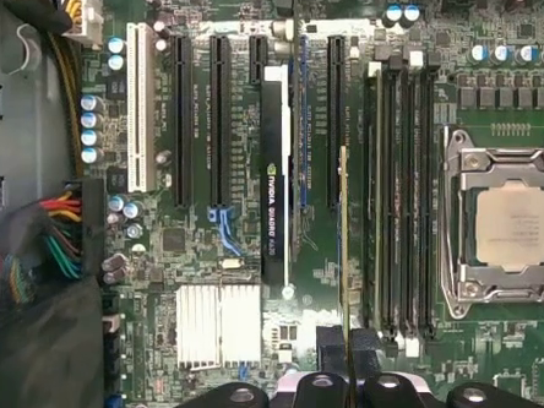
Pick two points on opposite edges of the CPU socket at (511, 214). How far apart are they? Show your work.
Real size ≈ 8.3 cm
Edges: (511, 148), (511, 302)
Apparent size = 302 - 148 = 154 px
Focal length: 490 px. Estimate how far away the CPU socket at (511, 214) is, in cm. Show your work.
Distance from the camera = focal length × real size / apparent size = 490 × 8.3 / 154 = 26.4 cm
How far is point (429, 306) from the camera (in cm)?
26.1
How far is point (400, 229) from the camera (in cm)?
26.1
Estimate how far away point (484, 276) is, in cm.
25.9
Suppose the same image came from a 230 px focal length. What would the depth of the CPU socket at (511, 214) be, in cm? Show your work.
Distance from the camera = focal length × real size / apparent size = 230 × 8.3 / 154 = 12.4 cm
